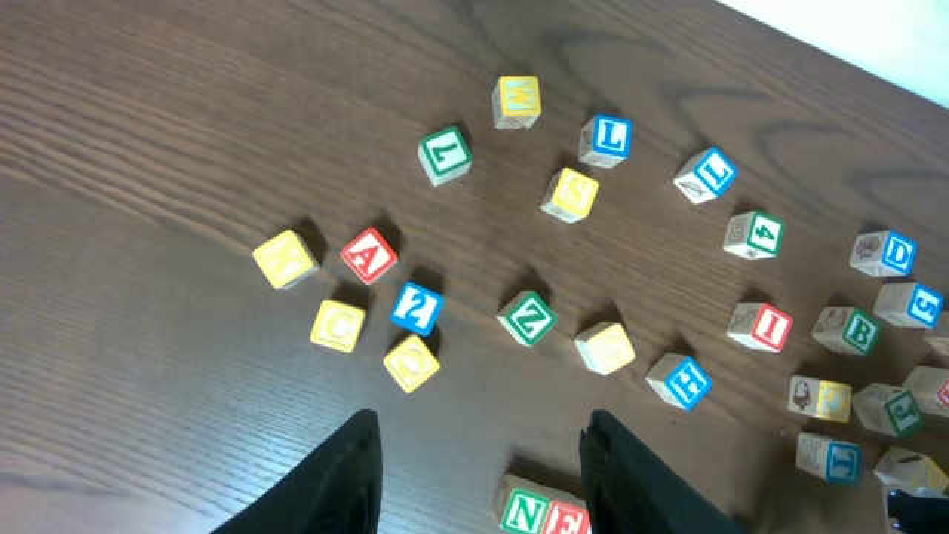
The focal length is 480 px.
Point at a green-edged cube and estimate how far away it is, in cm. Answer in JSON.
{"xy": [447, 157], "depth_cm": 34.9}
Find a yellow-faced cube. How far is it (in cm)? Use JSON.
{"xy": [288, 264], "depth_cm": 32.6}
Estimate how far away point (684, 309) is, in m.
0.40
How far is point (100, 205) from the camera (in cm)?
33.8
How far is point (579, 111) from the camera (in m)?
0.40
